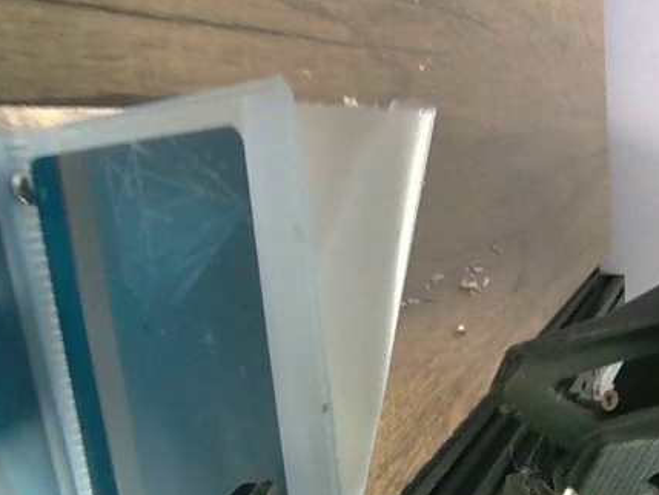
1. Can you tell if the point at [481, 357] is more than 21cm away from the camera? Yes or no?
Yes.
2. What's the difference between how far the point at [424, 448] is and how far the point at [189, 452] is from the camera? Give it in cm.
Around 15.6cm.
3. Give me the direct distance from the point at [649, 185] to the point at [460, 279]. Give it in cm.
Around 44.5cm.
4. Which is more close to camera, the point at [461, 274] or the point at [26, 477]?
The point at [26, 477].
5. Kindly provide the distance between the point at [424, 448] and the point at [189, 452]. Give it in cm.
Around 17.8cm.
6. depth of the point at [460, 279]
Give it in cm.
Around 29.4cm.
